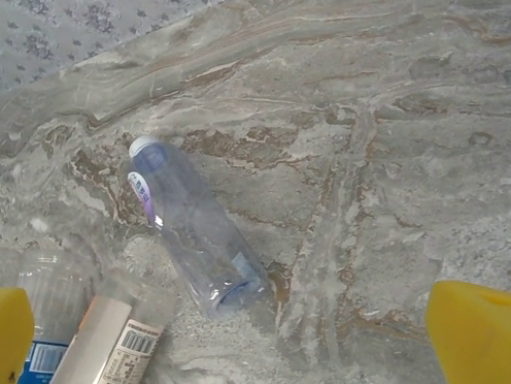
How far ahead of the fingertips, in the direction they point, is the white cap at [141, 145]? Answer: 27.5cm
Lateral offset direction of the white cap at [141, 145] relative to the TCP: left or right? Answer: left
